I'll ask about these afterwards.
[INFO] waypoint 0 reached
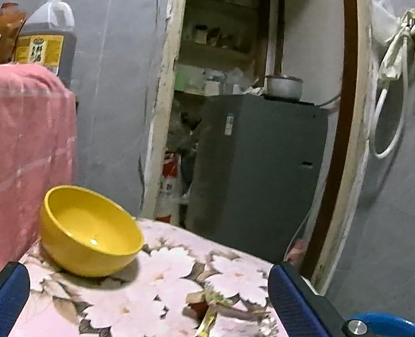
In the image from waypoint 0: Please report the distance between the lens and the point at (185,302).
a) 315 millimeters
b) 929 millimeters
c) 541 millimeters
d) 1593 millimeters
a) 315 millimeters

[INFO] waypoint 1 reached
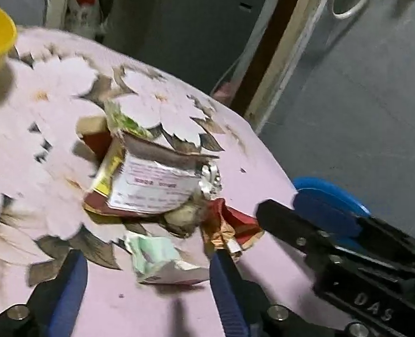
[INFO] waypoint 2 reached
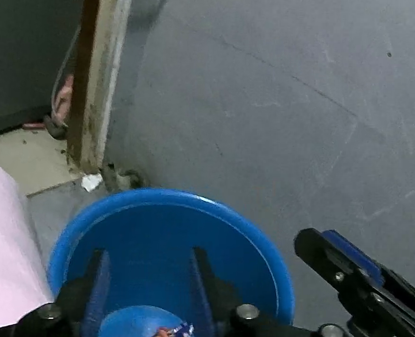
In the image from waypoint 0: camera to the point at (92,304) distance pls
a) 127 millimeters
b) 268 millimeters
b) 268 millimeters

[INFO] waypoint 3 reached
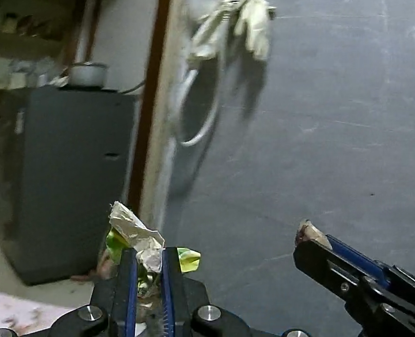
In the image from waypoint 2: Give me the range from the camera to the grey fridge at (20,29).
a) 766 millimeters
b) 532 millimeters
a) 766 millimeters

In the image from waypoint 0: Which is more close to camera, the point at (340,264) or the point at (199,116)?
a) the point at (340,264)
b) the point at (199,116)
a) the point at (340,264)

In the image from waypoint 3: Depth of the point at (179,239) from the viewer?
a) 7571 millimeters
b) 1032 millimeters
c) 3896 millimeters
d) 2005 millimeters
b) 1032 millimeters

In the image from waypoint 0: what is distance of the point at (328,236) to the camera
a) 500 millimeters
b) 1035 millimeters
b) 1035 millimeters

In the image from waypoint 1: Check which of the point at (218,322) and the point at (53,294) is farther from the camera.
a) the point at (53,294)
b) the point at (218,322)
b) the point at (218,322)

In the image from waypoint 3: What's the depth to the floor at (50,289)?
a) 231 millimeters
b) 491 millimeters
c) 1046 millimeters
c) 1046 millimeters

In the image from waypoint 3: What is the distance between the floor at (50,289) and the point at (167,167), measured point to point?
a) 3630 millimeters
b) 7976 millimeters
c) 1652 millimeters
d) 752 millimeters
d) 752 millimeters

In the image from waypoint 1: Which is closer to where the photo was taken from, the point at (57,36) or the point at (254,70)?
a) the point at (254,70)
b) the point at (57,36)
b) the point at (57,36)

